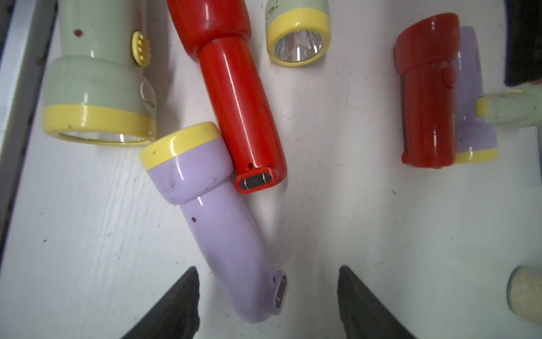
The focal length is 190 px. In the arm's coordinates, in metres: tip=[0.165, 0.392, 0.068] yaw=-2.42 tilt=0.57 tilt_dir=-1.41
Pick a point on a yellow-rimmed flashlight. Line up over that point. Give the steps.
Yellow-rimmed flashlight: pixel (298, 21)
Where the gripper would land: (257, 255)
Gap right in the picture ≈ 0.022 m
Gap up in the picture ≈ 0.135 m
Picture right, in the arm's axes = (cos(yaw), sin(yaw)) = (cos(-2.42), sin(-2.42)) = (-0.751, -0.661)
Picture up, in the arm's axes = (-sin(yaw), cos(yaw)) = (0.661, -0.751)
Move = gap right × picture right + gap up × picture up = 0.022 × (-0.751, -0.661) + 0.135 × (0.661, -0.751) = (0.073, -0.116) m
Goal = tip + move = (0.165, 0.392) + (0.073, -0.116) = (0.238, 0.276) m
Length of the move = √(0.073² + (-0.116)²) = 0.137 m
Lined up before moving (within 0.02 m)? 0.137 ≥ 0.02, so no
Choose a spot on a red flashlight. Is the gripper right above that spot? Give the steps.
Red flashlight: pixel (428, 43)
Where the gripper would land: (257, 255)
Gap right in the picture ≈ 0.142 m
Gap up in the picture ≈ 0.149 m
Picture right, in the arm's axes = (cos(yaw), sin(yaw)) = (cos(-2.42), sin(-2.42)) = (-0.751, -0.661)
Picture up, in the arm's axes = (-sin(yaw), cos(yaw)) = (0.661, -0.751)
Move = gap right × picture right + gap up × picture up = 0.142 × (-0.751, -0.661) + 0.149 × (0.661, -0.751) = (-0.008, -0.206) m
Goal = tip + move = (0.165, 0.392) + (-0.008, -0.206) = (0.157, 0.186) m
Length of the move = √((-0.008)² + (-0.206)²) = 0.206 m
Lined up (within 0.02 m)? 0.206 ≥ 0.02, so no
